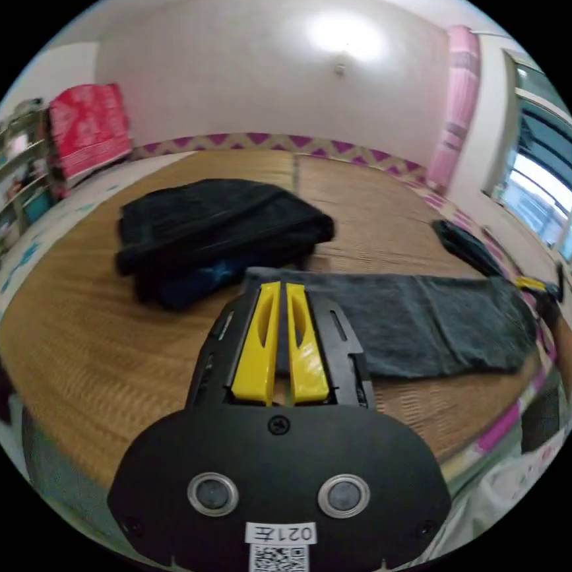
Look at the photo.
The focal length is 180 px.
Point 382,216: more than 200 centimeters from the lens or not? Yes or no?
No
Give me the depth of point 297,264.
Around 38.2 centimeters.
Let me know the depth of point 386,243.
The camera is 50.8 centimeters from point 386,243.
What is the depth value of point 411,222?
Its depth is about 66.2 centimeters.
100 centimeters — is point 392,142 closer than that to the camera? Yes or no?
No
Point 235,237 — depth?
Looks like 28.3 centimeters.
